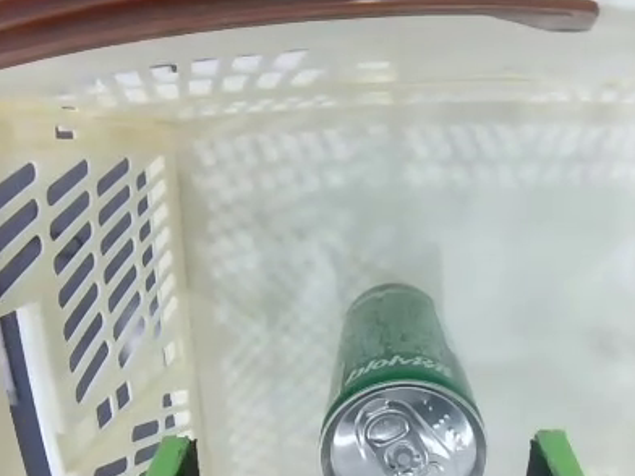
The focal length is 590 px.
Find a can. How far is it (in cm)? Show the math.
Pixel: (402, 431)
Edge pixels: (331, 404), (473, 404)
Size in the image = 473 - 331 = 142 px
Real size ≈ 4.2 cm
Depth = focal length · real size / size in the image = 590 · 4.2 / 142 = 17.5 cm
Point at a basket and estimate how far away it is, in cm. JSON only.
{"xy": [120, 188], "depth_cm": 23.3}
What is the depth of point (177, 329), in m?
0.294
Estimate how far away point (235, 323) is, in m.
0.305
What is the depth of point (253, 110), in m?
0.273
